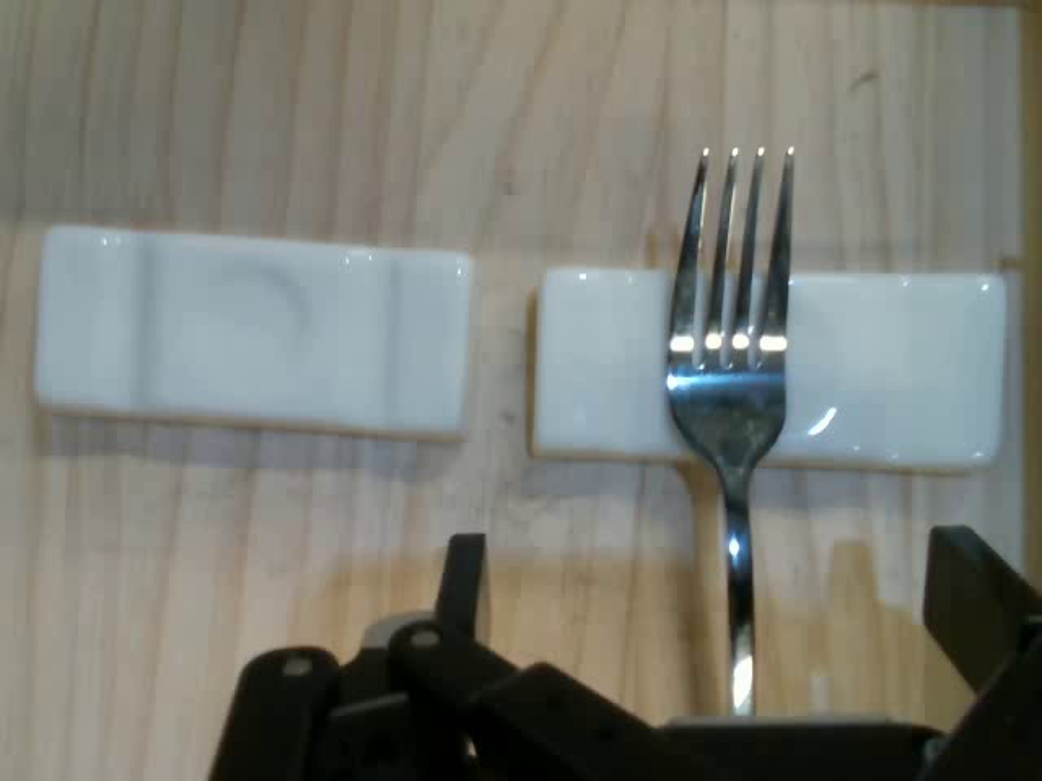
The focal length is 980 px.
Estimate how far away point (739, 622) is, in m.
0.215
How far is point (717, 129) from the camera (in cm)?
25.0
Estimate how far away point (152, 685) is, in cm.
24.0
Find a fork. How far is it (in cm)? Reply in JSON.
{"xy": [725, 366], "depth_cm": 21.9}
